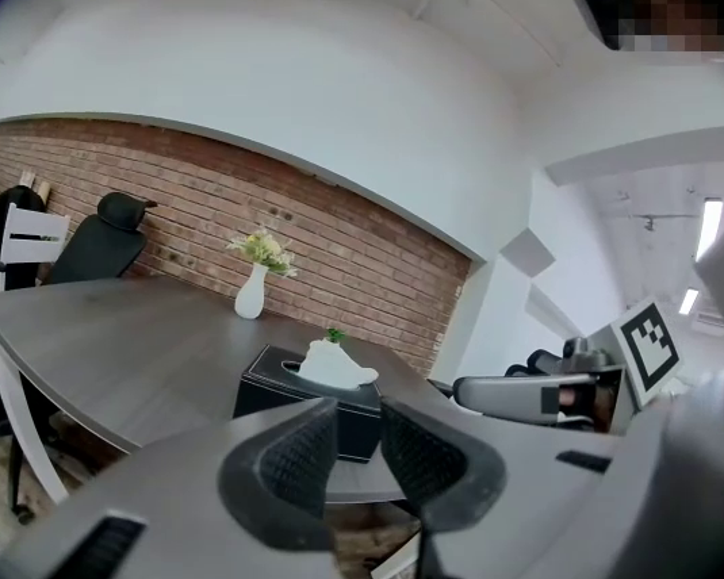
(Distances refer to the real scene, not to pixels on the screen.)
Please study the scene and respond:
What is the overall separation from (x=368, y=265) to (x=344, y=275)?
133 mm

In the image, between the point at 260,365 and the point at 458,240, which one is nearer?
the point at 260,365

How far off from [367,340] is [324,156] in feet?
2.951

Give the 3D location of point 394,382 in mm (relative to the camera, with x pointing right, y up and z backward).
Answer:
(109, -307, -632)

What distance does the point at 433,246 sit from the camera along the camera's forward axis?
1.126 meters

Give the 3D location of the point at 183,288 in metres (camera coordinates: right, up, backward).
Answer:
(-0.724, 0.012, -0.668)

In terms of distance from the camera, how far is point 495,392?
0.127m

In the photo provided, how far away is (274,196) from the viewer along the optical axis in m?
0.858

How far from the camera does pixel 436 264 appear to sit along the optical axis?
1.140 m

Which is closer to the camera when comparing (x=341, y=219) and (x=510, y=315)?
(x=341, y=219)

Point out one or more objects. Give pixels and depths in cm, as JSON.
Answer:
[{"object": "box", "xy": [310, 391], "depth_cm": 24.0}]

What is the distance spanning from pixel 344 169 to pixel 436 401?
3.140ft

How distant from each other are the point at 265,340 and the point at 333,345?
0.345 m

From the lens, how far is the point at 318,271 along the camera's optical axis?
95.1cm

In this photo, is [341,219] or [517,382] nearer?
[517,382]

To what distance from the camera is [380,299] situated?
41.55 inches

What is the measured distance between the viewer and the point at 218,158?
0.754 m

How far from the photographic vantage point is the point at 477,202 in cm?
103.4
